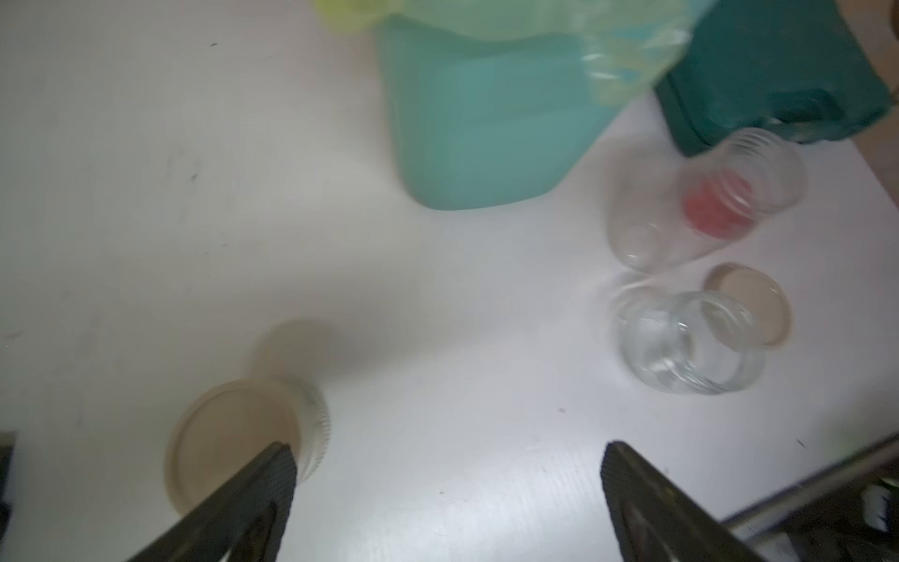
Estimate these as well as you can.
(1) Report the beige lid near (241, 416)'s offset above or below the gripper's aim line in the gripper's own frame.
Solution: 74mm down.
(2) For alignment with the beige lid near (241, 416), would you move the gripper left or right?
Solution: Left.
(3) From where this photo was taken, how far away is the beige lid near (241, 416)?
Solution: Around 199mm.
